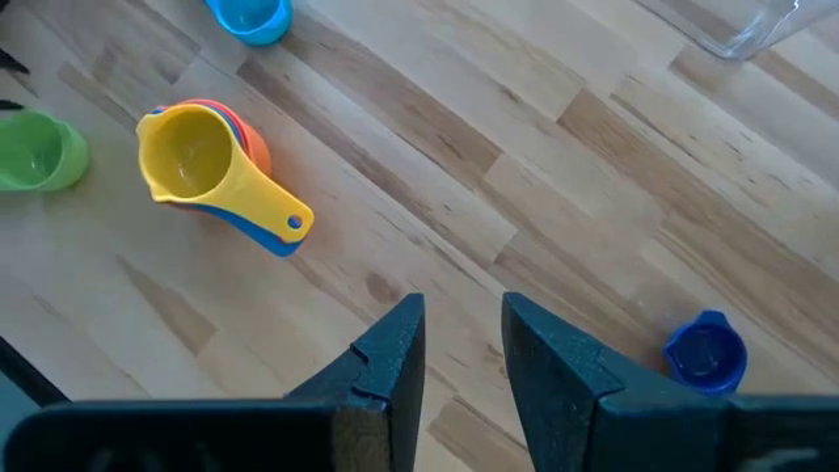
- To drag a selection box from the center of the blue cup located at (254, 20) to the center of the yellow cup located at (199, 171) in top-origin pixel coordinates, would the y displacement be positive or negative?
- positive
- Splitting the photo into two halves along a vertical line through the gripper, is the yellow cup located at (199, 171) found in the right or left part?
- left
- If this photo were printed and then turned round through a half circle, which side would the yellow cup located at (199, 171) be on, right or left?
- right
